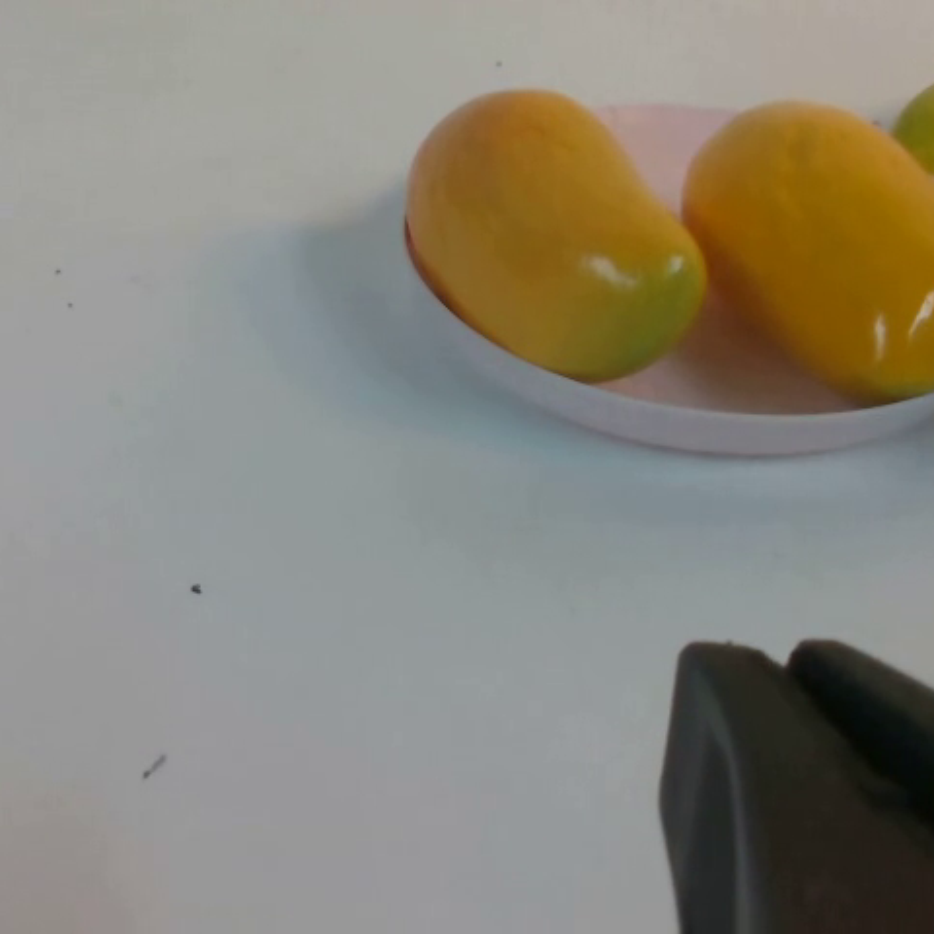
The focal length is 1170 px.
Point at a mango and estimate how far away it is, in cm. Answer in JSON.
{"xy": [543, 242], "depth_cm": 29.9}
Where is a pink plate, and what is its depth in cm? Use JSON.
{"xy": [724, 394], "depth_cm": 33.2}
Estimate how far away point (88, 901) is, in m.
0.23
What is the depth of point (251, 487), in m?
0.31
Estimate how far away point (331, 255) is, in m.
0.40
